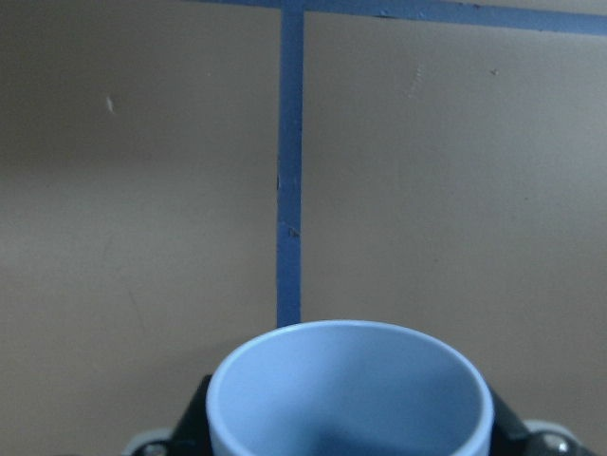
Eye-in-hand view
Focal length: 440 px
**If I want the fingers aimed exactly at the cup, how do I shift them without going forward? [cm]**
0.2 left / 0.4 up

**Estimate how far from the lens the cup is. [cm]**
15.3

